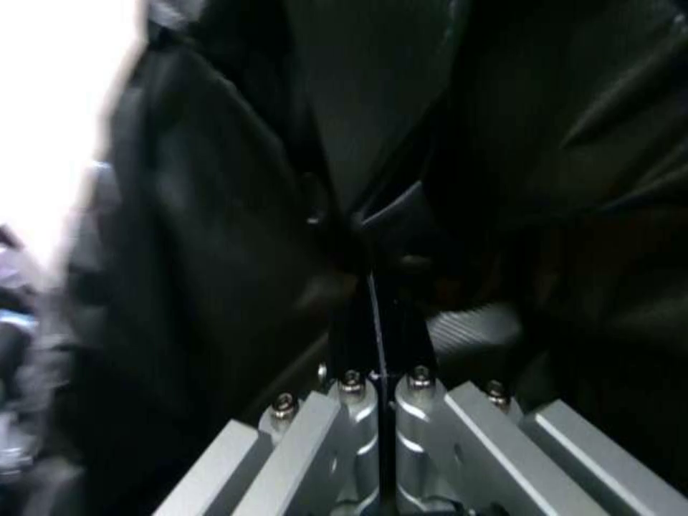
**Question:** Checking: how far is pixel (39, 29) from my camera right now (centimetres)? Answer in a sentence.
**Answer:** Looking through the camera, pixel (39, 29) is about 37 cm away.

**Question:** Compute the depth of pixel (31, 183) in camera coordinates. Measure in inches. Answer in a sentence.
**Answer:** Seen from the camera, pixel (31, 183) lies at a depth of 18 in.

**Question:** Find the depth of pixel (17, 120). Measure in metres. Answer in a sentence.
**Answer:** Pixel (17, 120) has a depth from the camera of 0.42 m.

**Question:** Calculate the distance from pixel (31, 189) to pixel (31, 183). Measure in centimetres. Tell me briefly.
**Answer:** Straight-line distance, pixel (31, 189) to pixel (31, 183): 1 cm.

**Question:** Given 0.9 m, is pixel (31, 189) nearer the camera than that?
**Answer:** Yes

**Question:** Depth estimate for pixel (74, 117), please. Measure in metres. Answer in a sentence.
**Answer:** The estimated depth of pixel (74, 117) from the camera is 0.41 m.

